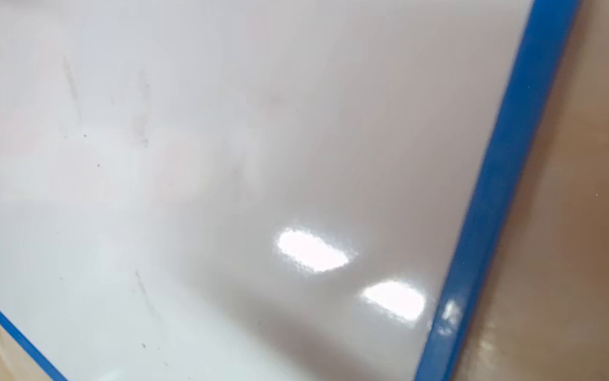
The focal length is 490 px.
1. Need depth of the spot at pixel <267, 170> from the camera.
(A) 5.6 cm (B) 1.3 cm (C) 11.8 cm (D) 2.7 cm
(C) 11.8 cm
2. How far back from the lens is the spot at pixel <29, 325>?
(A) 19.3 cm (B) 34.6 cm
(A) 19.3 cm
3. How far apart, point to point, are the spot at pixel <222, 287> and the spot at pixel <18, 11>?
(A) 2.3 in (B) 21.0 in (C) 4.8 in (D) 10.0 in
(C) 4.8 in
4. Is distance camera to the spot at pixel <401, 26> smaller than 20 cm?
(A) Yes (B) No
(A) Yes
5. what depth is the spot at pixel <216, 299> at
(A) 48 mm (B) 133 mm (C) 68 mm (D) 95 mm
(B) 133 mm
